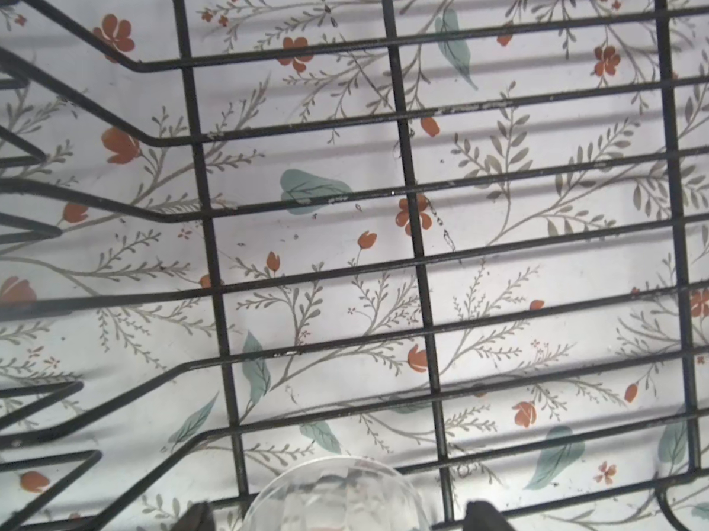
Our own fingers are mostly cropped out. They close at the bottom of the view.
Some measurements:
gripper has to go left to reach the dish rack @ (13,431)?
Yes.
